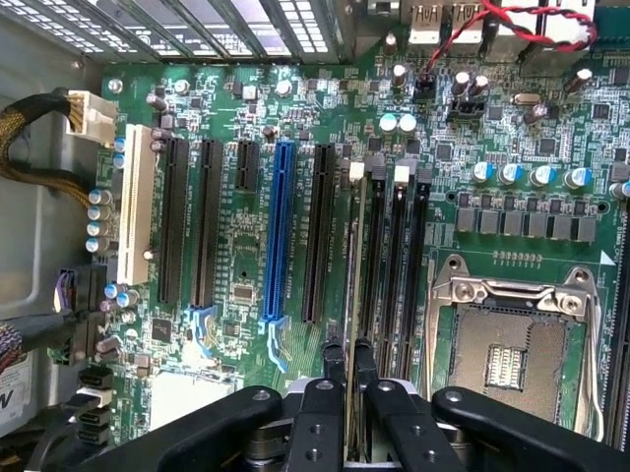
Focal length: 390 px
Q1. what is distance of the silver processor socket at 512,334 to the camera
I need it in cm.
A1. 18.1 cm

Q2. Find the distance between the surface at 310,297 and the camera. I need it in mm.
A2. 195 mm

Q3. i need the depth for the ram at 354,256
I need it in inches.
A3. 7.6 in

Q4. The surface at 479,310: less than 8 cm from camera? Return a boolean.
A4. false

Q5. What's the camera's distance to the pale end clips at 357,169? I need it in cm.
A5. 17.7 cm

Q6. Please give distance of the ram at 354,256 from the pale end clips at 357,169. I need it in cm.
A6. 4.3 cm

